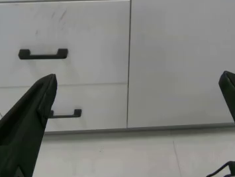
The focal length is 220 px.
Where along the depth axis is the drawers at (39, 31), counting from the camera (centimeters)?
about 44 cm
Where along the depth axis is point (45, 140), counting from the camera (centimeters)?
about 77 cm
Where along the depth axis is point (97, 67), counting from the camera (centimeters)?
about 51 cm
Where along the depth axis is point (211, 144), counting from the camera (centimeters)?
about 75 cm
